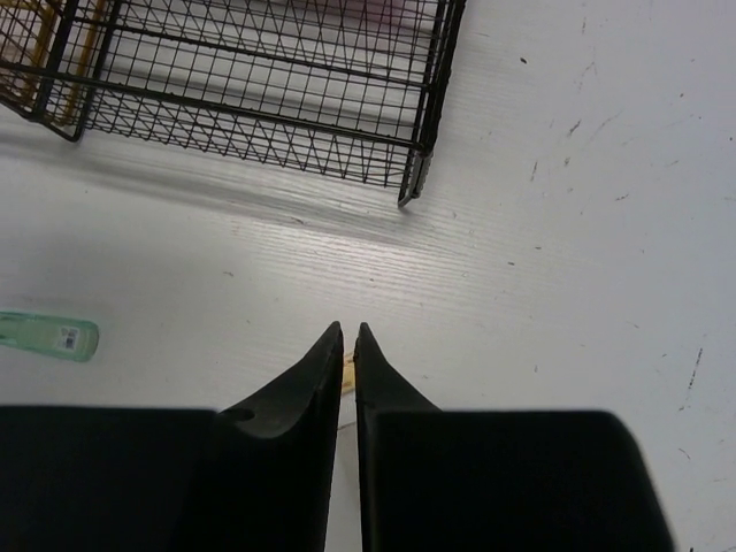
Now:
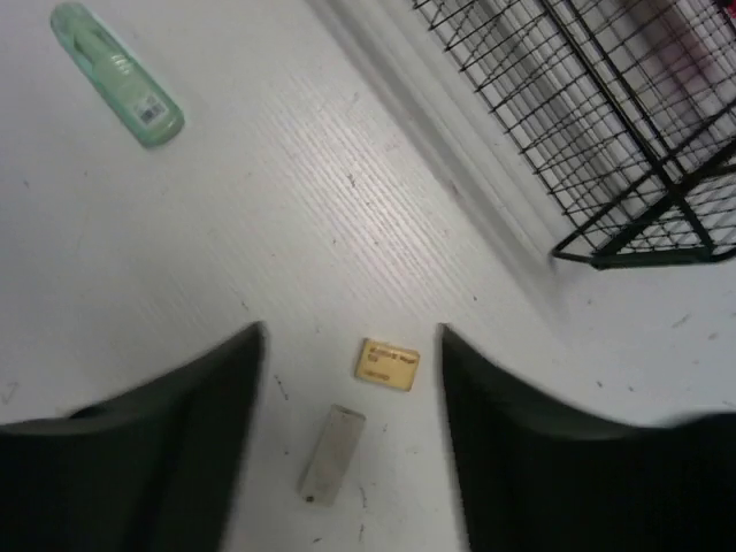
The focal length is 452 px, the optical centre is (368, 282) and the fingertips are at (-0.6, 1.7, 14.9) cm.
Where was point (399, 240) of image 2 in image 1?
[289, 285]
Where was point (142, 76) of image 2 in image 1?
[48, 321]
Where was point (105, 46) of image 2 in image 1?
[15, 322]
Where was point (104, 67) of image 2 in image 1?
[22, 335]
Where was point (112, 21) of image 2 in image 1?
[9, 301]
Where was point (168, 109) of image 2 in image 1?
[79, 328]
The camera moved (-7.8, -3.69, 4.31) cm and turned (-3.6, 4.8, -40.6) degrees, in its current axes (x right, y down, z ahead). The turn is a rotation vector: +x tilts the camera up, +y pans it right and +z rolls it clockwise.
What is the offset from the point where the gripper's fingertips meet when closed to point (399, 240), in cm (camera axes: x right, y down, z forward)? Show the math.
Match in image 1: (289, 285)
Lens distortion: small
With the camera's turn undone = (289, 285) rotated by (3.6, -4.8, 40.6) degrees = (279, 192)
Disparity in x = 279 − 399 = -120 px
Pixels from centre = 279 − 368 = -89 px
Depth = (focal length × move right − pixels from centre × move ahead) ÷ disparity = (452 × (-7.8) − (-89) × 4.31) ÷ (-120) = (-3525.6 − (-383.59)) ÷ (-120) = -3142.01 ÷ (-120) = 26.2 cm
Right of the camera = (x − centre x) × depth ÷ focal length = (399 − 368) × 26.2 ÷ 452 = 1.8 cm
Down from the camera = (y − centre y) × depth ÷ focal length = (240 − 282) × 26.2 ÷ 452 = -2.4 cm
From the fingertips = (right, down, depth) − fingertips = (1.8, -2.4, 26.2) − (-0.6, 1.7, 14.9) = (2.4, -4.1, 11.3) cm
If I closed now, would that point be between the fingertips? no
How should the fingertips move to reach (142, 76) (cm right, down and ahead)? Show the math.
Match in image 1: (48, 321)
Lens distortion: small
With the camera's turn undone = (48, 321) rotated by (3.6, -4.8, 40.6) degrees = (53, 49)
Disparity in x = 53 − 142 = -89 px
Pixels from centre = 53 − 368 = -315 px
Depth = (focal length × move right − pixels from centre × move ahead) ÷ disparity = (452 × (-7.8) − (-315) × 4.31) ÷ (-89) = (-3525.6 − (-1357.65)) ÷ (-89) = -2167.95 ÷ (-89) = 24.4 cm
Right of the camera ≈ -12.4 cm
Down from the camera ≈ -11.3 cm
From the fingertips = (right, down, depth) − fingertips = (-12.4, -11.3, 24.4) − (-0.6, 1.7, 14.9) = (-11.8, -13.0, 9.5) cm
If I closed now, would that point be between the fingertips? no
